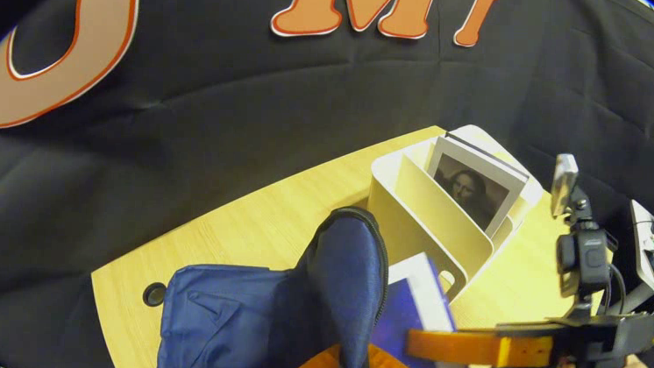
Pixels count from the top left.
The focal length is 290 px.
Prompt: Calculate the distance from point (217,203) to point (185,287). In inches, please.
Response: Approximately 11.1 in

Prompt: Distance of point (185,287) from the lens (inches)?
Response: Approximately 13.0 in

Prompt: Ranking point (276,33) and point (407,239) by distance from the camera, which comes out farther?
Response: Point (407,239)

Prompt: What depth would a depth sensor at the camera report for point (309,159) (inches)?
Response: Approximately 26.8 in

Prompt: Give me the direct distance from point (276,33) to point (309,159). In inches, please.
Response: Approximately 14.8 in

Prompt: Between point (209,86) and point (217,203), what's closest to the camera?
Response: Point (209,86)

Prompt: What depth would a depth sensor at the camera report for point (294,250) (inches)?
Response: Approximately 20.9 in

